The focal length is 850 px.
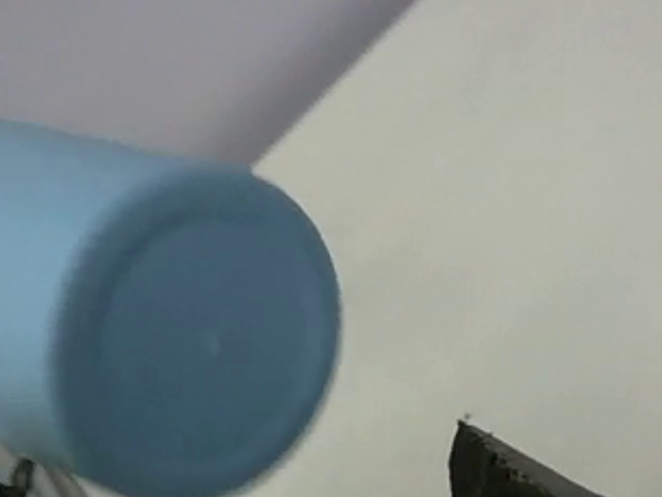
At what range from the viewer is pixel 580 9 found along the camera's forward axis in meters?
0.80

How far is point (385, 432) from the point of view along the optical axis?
59.3 centimetres

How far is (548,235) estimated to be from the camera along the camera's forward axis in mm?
645

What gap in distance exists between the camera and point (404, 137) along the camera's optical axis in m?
0.80

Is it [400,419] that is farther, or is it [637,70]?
[637,70]

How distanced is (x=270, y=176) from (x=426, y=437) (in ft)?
1.24

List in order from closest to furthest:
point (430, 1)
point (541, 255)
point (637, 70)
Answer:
point (541, 255) < point (637, 70) < point (430, 1)

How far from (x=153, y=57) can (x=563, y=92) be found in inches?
15.29

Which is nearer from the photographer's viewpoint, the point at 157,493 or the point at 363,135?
the point at 157,493

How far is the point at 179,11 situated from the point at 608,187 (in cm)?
44.9

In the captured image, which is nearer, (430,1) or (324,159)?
(324,159)

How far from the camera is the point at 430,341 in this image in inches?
24.80

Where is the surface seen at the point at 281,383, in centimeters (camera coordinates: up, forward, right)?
(-2.4, 14.8, -0.9)

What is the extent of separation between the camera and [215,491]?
0.14 metres

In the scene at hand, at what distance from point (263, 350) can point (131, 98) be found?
75.2 centimetres

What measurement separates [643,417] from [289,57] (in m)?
0.57

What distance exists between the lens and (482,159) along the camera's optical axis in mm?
732

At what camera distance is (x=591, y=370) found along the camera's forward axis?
553mm

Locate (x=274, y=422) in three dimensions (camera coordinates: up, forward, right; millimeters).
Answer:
(-31, 147, -10)

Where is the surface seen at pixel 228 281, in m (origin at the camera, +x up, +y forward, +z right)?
(-0.006, 0.142, -0.017)

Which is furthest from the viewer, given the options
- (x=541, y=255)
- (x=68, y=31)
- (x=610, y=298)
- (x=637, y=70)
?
(x=68, y=31)

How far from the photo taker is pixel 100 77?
0.83 m

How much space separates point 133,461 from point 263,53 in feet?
2.73
